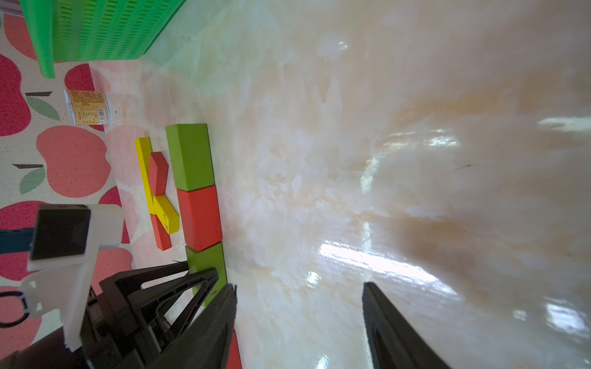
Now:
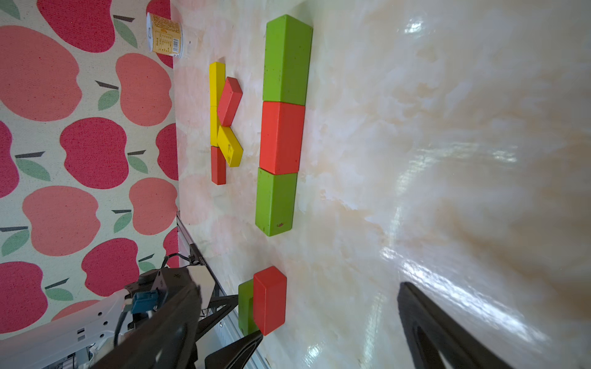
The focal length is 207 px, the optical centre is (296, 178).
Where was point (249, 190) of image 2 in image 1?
hidden
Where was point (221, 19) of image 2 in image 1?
[138, 97]
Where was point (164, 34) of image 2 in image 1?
[87, 107]
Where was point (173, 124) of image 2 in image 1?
[114, 188]
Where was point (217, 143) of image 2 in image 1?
[154, 211]
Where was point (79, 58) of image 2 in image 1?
out of view
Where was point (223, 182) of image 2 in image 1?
[168, 246]
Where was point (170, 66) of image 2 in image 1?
[102, 131]
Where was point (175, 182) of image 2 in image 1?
[128, 245]
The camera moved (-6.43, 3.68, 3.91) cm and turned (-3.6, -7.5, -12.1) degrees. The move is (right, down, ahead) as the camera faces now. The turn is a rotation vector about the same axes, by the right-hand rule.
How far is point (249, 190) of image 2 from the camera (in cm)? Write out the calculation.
Same point in image 1: hidden, so can't triangulate
Depth ~ 29.1 cm
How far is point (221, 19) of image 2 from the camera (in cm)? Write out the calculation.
Same point in image 1: (138, 97)
Lens distortion: small, but non-square pixels can throw off triangulation
Depth ~ 32.0 cm
